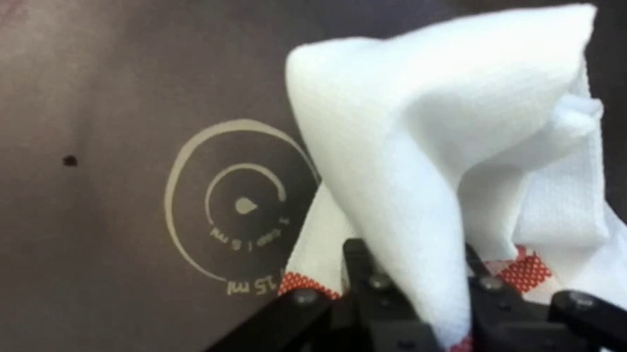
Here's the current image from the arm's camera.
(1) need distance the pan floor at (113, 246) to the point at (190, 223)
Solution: About 3.0 centimeters.
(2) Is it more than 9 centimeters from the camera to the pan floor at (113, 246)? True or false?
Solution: True.
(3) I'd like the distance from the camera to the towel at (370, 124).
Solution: About 11.7 centimeters.
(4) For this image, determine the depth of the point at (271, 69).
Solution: About 18.6 centimeters.
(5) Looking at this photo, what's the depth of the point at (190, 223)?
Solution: About 18.4 centimeters.
